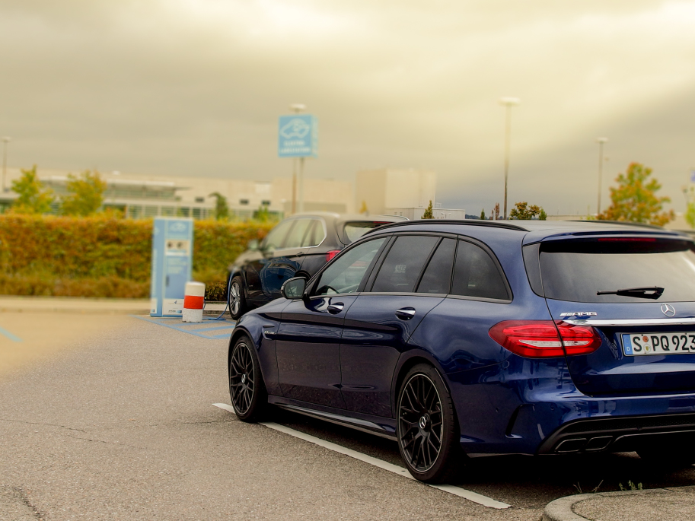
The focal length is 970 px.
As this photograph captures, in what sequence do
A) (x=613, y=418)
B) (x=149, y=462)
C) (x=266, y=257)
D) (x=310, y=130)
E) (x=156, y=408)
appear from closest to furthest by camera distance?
(x=613, y=418) → (x=149, y=462) → (x=156, y=408) → (x=266, y=257) → (x=310, y=130)

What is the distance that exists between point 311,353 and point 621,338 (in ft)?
8.21

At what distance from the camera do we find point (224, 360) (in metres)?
11.8

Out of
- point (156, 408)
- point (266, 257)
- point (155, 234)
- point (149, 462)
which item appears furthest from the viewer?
point (155, 234)

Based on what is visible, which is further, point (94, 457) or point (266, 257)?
point (266, 257)

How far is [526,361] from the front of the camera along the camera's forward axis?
5197 mm

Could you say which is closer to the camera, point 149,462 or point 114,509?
point 114,509

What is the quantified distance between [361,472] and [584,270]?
194 centimetres

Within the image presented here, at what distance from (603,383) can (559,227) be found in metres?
1.09

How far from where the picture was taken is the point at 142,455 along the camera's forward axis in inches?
263

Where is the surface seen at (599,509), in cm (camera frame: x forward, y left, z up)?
(494, -127, -125)

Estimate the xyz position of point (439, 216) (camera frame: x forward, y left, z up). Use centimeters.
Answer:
(743, -71, 34)

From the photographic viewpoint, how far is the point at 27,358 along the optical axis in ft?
40.1

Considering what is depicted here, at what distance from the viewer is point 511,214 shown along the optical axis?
8273 mm

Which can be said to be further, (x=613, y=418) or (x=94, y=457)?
(x=94, y=457)

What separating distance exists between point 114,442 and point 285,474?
65.2 inches

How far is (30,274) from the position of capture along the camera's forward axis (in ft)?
78.3

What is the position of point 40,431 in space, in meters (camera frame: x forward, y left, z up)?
(7.51, 2.36, -1.32)

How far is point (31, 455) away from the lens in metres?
6.67

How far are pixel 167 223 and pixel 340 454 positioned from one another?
38.6 feet

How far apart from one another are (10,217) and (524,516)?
21.0 m

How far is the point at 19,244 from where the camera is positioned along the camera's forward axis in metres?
23.9

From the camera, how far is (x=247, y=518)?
5121mm
